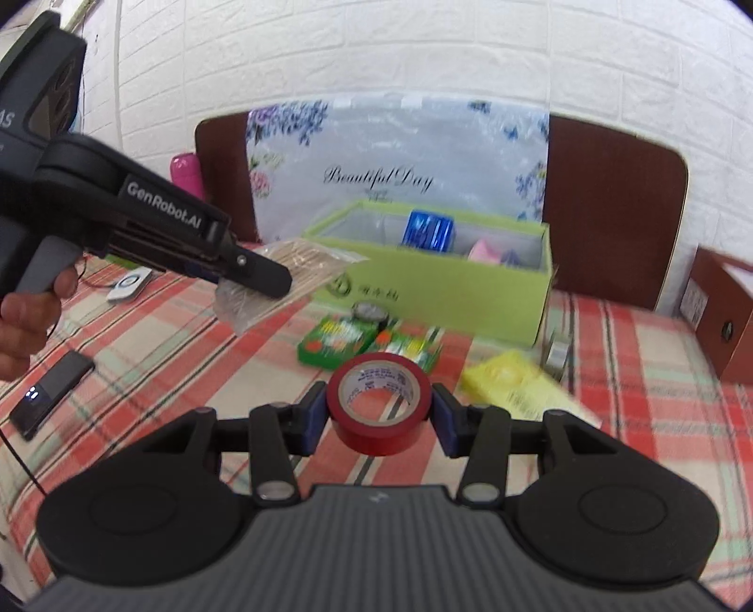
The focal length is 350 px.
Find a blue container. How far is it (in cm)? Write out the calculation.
Pixel: (429, 232)
Edge pixels: (406, 226), (453, 238)
Apparent size = sqrt((453 - 406)**2 + (238 - 226)**2) = 49 px
Real size ~ 6.2 cm
Depth = focal length * real size / apparent size = 350 * 6.2 / 49 = 44.3 cm
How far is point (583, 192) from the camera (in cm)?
38.3
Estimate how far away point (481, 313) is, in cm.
34.8
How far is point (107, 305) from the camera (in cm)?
43.3
